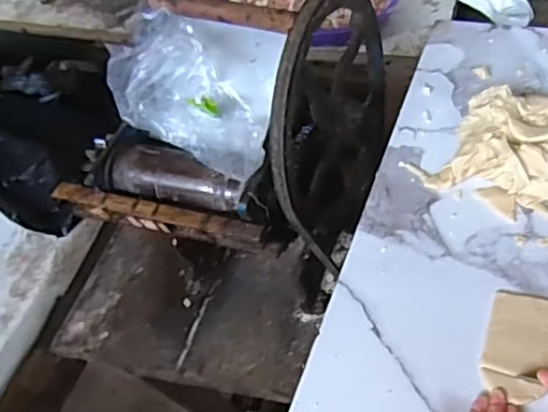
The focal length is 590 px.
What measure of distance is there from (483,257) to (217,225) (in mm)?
251

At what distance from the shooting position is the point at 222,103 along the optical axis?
2.096ft

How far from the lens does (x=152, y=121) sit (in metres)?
0.639

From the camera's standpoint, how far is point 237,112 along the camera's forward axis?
63.5 centimetres

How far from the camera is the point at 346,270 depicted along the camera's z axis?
52.1 cm

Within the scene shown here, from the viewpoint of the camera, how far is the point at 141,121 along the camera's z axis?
2.111 ft

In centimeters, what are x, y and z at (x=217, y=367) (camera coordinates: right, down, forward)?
(-6.1, 19.7, 75.5)

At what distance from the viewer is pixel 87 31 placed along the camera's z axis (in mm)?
1232

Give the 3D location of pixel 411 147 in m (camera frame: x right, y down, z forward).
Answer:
(0.140, -0.059, 0.581)

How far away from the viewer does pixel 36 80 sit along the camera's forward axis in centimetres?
84.6

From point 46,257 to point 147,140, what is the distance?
38.1 cm

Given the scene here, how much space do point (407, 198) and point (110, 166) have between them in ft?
0.999

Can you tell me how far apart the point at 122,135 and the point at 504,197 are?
15.58 inches

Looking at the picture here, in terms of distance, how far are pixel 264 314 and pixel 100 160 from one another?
0.891 ft

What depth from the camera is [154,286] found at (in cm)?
85.8

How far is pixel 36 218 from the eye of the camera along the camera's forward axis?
3.116 feet

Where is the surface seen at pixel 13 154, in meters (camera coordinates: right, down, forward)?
(-0.329, -0.068, 0.895)

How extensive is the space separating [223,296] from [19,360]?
29.2 centimetres
